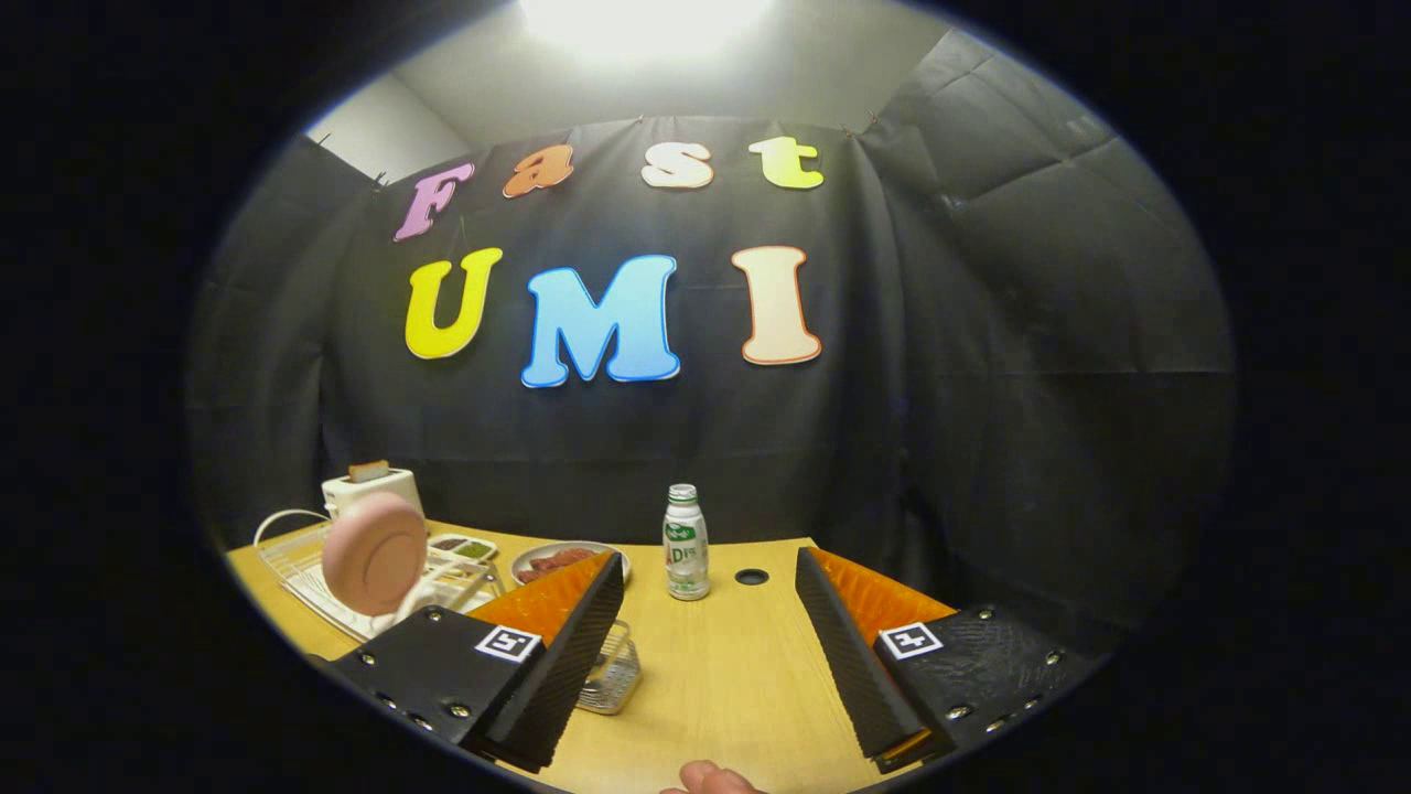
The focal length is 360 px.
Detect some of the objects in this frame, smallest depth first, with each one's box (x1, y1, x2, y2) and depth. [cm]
1. white green bottle: [663, 484, 710, 600]; 44.0 cm
2. yellow letter U: [406, 248, 503, 360]; 66.7 cm
3. blue letter M: [521, 255, 680, 388]; 69.5 cm

